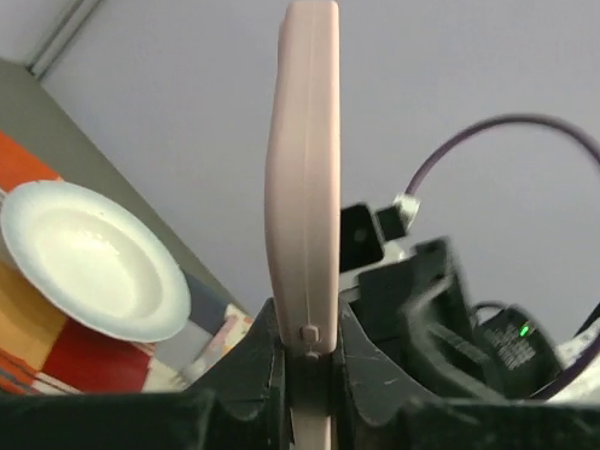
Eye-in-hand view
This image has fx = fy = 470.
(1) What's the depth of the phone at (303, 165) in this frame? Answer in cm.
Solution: about 7.6 centimetres
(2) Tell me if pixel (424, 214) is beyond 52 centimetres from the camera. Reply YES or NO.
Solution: YES
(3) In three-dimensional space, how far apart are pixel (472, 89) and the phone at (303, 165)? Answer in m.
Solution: about 0.665 metres
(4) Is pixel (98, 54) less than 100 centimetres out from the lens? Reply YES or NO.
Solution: YES
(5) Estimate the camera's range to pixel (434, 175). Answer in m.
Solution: about 0.695 metres
